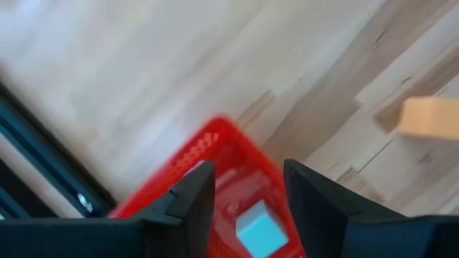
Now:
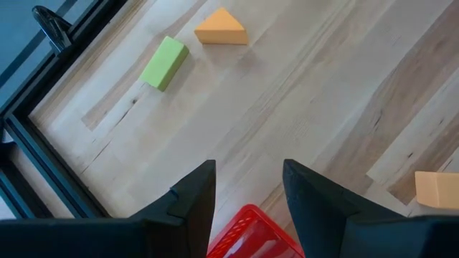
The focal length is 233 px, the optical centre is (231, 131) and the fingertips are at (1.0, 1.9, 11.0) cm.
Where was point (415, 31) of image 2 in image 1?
out of view
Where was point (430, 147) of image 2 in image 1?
[428, 74]
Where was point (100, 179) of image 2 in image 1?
[25, 79]
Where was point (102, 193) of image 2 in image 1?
[36, 102]
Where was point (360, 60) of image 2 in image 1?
out of view
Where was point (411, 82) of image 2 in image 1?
out of view
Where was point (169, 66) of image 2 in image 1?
out of view
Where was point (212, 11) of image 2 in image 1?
out of view
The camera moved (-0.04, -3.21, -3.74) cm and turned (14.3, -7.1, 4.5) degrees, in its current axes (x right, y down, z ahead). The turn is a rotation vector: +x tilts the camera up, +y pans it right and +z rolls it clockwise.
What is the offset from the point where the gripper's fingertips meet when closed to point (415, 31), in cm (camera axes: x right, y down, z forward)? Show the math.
In image 1: out of view, so can't triangulate
Depth ≈ 24.1 cm
Right of the camera ≈ 19.4 cm
Down from the camera ≈ -10.4 cm
Offset = (right, down, depth) - fingertips = (19.4, -10.4, 24.1) - (1.0, 1.9, 11.0) = (18.4, -12.3, 13.1) cm
Is that point where the fingertips would close? no
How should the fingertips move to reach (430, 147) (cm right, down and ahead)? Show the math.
In image 1: (428, 74)
Lens distortion: small
With the camera's turn undone = (428, 74) rotated by (-14.3, 7.1, -4.5) degrees = (470, 113)
Shift in x = 470 - 430 = 40 px
Pixels from centre = 470 - 231 = 239 px
Depth = (focal length · move right - pixels from centre · move ahead) / shift = (233 · (-0.04) - 239 · (-3.74)) / 40 = (-9.32 - (-893.86)) / 40 = 884.54 / 40 = 22.1 cm
Right of the camera ≈ 19.2 cm
Down from the camera ≈ 1.6 cm
Offset = (right, down, depth) - fingertips = (19.2, 1.6, 22.1) - (1.0, 1.9, 11.0) = (18.2, -0.3, 11.1) cm
Is that point where the fingertips would close? no
